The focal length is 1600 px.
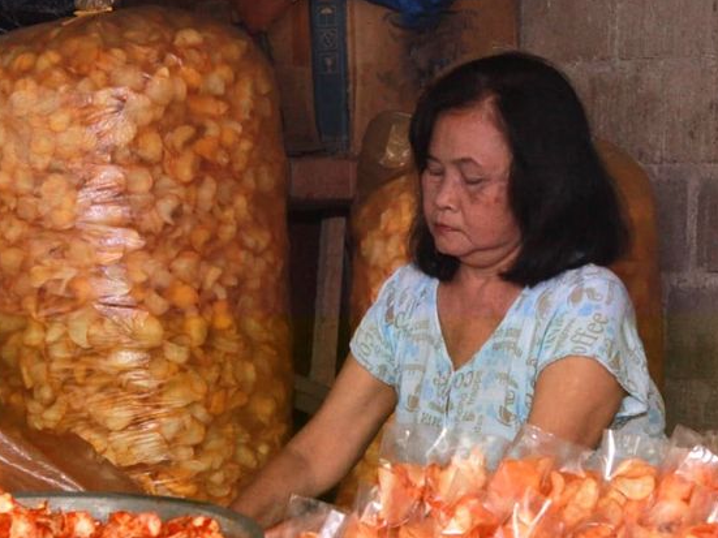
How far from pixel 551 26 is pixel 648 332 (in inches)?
35.0

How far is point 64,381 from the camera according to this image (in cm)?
312

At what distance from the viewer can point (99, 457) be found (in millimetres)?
2487

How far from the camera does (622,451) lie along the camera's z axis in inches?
68.9

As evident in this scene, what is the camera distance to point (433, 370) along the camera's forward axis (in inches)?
105

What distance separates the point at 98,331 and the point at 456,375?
806 millimetres

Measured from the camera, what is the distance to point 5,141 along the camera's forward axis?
313cm

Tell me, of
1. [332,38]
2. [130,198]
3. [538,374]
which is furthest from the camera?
[332,38]

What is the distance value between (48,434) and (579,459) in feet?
3.61

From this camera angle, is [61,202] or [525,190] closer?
[525,190]

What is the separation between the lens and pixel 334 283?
402 cm

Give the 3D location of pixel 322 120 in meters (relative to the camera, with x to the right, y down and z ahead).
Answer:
(-0.09, -0.35, 3.80)

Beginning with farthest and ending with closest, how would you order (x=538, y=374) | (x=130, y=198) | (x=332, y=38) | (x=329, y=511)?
1. (x=332, y=38)
2. (x=130, y=198)
3. (x=538, y=374)
4. (x=329, y=511)

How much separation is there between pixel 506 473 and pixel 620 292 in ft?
3.49

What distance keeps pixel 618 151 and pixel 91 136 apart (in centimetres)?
113

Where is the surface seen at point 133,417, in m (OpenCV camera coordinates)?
(-0.43, 0.29, 3.11)

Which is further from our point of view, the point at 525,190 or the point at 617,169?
the point at 617,169

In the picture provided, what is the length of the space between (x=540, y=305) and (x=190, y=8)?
1.68m

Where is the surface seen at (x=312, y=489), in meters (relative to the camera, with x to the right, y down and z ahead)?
(-0.08, 0.36, 2.64)

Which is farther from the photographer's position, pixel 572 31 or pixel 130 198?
pixel 572 31

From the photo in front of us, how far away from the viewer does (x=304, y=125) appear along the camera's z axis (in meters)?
3.82

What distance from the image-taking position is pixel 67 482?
2193 mm

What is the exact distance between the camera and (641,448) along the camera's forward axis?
5.76 ft
